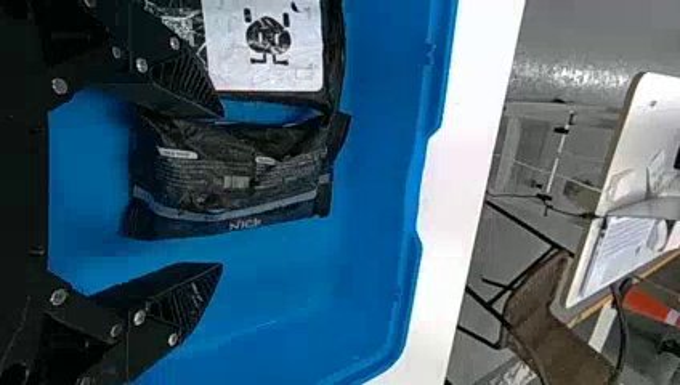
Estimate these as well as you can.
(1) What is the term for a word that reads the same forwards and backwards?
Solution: A palindrome.
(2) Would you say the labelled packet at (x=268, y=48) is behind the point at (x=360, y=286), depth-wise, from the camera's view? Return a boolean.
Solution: false
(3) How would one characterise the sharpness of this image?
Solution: Somewhat soft and grainy.
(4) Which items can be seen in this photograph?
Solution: Visible items include a black gripper, a blue bin, dark packets, a brown chair, a table with papers and an orange object.
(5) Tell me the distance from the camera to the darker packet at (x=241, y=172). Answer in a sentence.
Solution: Measured from the camera, the darker packet at (x=241, y=172) is 18.4cm away.
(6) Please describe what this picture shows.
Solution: A black gripper reaches into a blue bin holding dark packets, while a chair, a table and an orange object stand in the background to the right.
